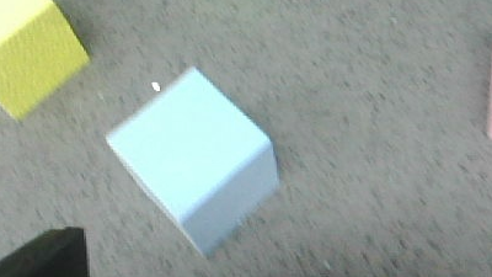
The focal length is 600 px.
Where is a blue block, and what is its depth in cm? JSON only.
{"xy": [193, 150], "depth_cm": 29.7}
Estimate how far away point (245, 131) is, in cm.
30.1
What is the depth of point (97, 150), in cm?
36.8
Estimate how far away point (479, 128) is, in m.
0.362
